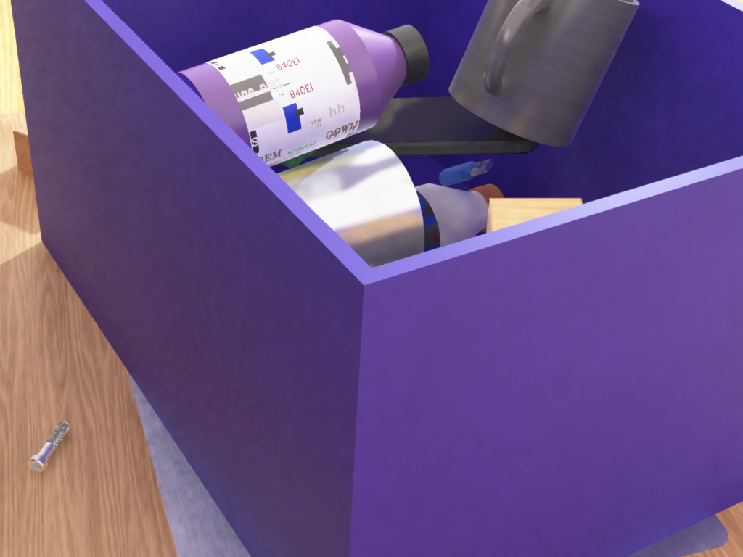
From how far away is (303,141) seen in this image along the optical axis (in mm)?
601

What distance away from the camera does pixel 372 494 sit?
0.47 m

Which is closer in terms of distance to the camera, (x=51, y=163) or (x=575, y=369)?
(x=575, y=369)

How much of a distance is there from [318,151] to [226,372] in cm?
18.9

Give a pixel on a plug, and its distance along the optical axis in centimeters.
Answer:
(464, 172), 77.7 centimeters

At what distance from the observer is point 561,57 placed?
624mm

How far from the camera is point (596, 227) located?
0.45 metres

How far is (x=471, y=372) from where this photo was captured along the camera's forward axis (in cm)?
46.0

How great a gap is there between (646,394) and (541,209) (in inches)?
3.82

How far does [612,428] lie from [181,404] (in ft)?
0.74

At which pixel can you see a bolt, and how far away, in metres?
(48, 448), 0.637 metres

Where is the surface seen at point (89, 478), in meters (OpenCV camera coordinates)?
(-0.146, 0.104, 0.631)

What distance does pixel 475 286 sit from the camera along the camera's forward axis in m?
0.43

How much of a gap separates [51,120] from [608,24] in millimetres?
318

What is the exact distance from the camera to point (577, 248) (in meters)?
0.46

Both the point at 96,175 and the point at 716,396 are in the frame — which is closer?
the point at 716,396

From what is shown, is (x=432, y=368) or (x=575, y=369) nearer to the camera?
(x=432, y=368)

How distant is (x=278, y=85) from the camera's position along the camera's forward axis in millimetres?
584

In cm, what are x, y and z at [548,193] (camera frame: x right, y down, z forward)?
(11.6, -5.6, 80.0)
